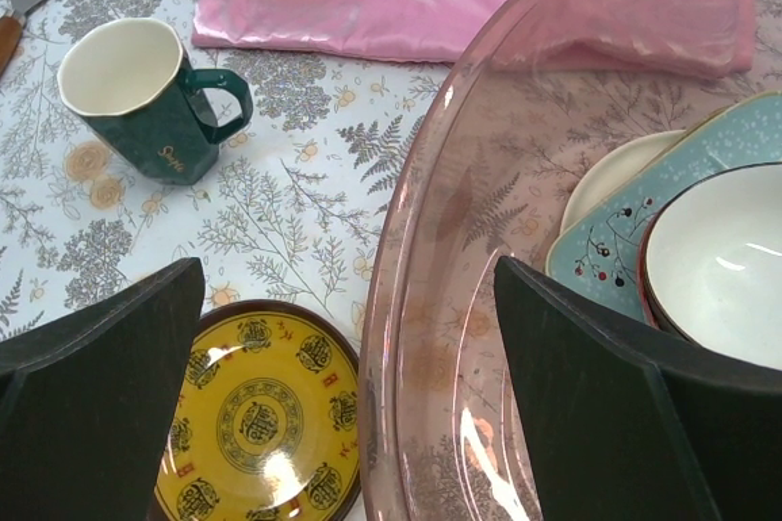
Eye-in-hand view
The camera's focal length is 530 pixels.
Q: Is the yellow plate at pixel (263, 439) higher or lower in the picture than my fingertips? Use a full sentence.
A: The yellow plate at pixel (263, 439) is lower in the picture.
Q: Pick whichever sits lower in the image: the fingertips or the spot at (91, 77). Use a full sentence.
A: The fingertips are lower in the image.
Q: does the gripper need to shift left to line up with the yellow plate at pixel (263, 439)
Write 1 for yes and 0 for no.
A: 1
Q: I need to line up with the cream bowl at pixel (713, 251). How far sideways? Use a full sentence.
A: For the fingers to line up with the cream bowl at pixel (713, 251), the hand should shift 0.184 m right.
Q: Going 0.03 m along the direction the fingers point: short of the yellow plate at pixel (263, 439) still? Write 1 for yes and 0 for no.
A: 0
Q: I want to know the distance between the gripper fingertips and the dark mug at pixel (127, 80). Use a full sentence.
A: The dark mug at pixel (127, 80) sits 0.263 m from the gripper's fingertips.
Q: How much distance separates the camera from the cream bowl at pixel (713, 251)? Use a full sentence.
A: Judging by eye, the cream bowl at pixel (713, 251) is 0.266 m from the camera.
